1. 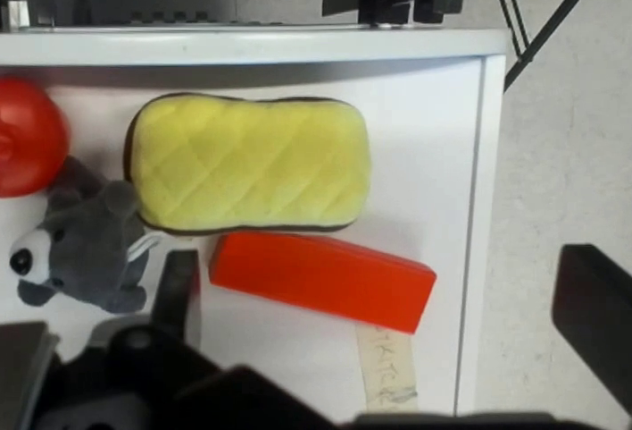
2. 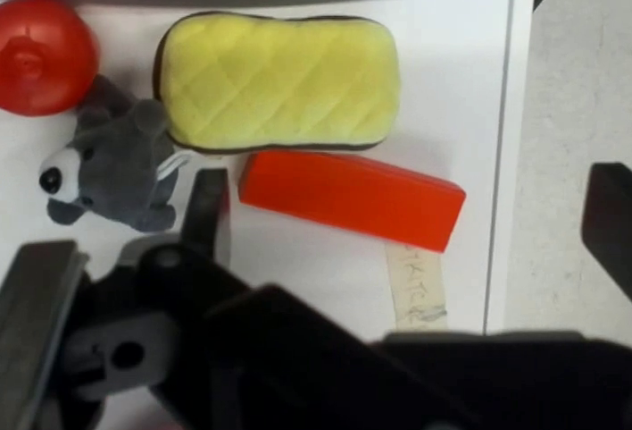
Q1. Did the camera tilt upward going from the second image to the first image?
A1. yes

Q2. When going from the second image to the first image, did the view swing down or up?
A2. up

